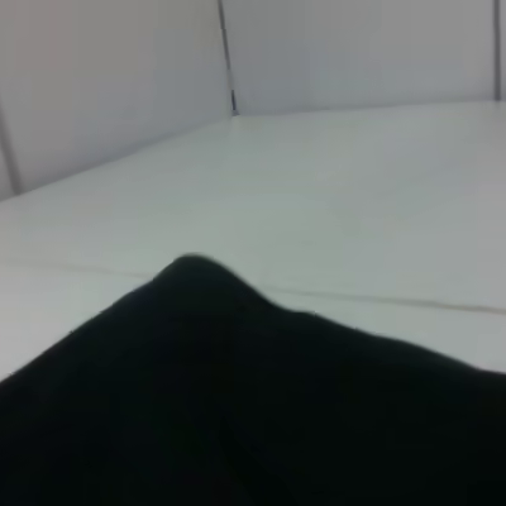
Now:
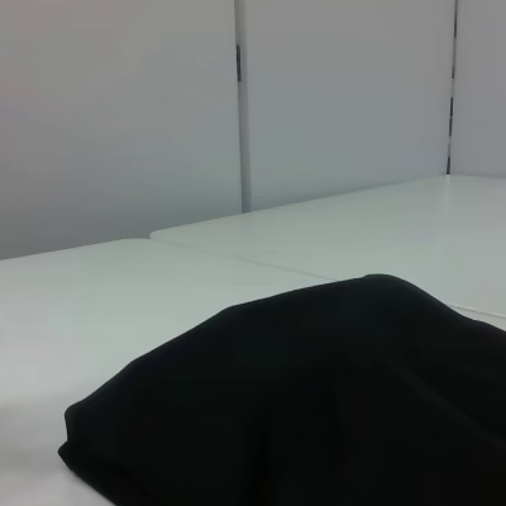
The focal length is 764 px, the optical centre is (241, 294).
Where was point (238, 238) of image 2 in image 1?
[4, 231]
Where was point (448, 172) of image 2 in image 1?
[235, 111]
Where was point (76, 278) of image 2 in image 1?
out of view
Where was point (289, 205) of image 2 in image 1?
[66, 178]
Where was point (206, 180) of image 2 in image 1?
out of view
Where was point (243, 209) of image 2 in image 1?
[15, 190]
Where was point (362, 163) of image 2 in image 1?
[141, 118]
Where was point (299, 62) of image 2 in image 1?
[43, 15]
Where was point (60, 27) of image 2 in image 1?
out of view
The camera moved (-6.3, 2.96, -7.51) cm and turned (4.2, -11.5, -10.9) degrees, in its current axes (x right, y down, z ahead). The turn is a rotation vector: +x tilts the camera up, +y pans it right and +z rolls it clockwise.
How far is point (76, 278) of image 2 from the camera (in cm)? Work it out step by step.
Match in image 1: out of view, so can't triangulate
Estimated depth ≈ 70.9 cm
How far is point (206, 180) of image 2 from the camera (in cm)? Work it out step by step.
Match in image 1: out of view, so can't triangulate
Estimated depth ≈ 99.2 cm
